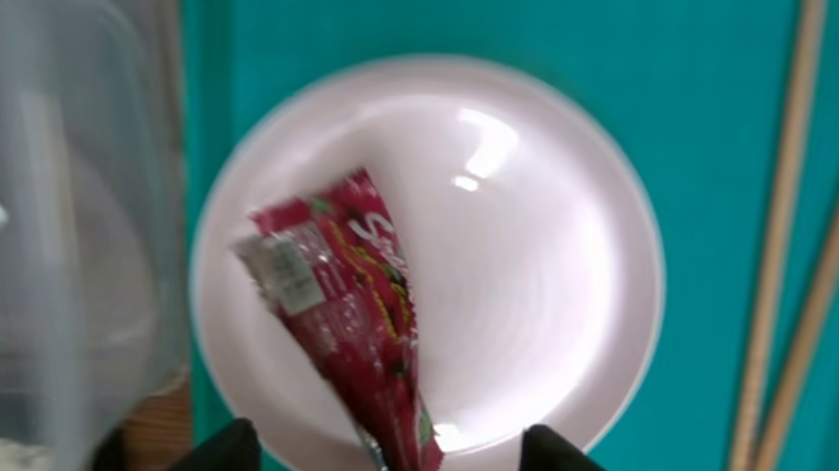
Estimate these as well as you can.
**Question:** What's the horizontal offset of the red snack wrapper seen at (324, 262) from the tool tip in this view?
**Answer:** left: 0.026 metres

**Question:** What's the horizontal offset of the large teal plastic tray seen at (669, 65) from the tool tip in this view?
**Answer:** right: 0.109 metres

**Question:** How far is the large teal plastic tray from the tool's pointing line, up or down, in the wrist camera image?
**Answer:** up: 0.062 metres

